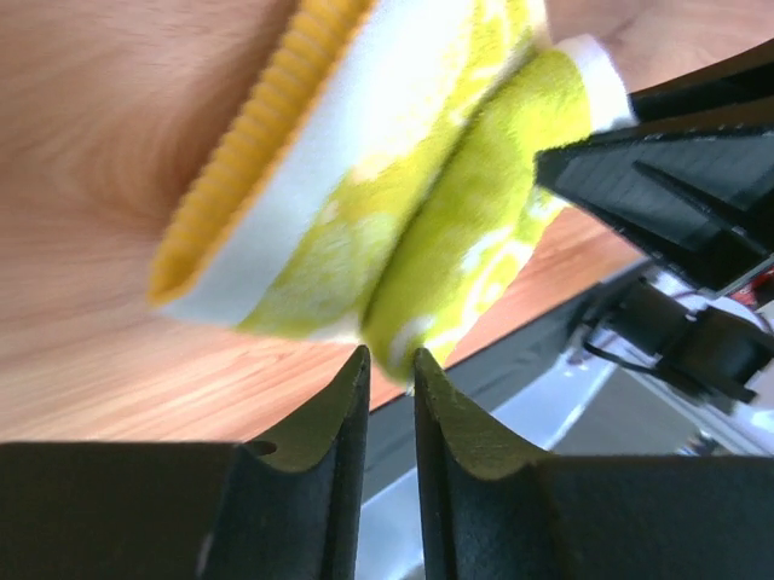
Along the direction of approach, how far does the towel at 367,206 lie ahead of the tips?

Approximately 0.7 in

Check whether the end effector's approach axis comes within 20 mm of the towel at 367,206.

No

